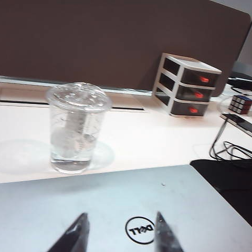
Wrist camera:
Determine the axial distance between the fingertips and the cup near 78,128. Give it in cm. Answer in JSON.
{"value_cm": 22.7}

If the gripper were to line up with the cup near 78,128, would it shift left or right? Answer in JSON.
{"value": "left"}

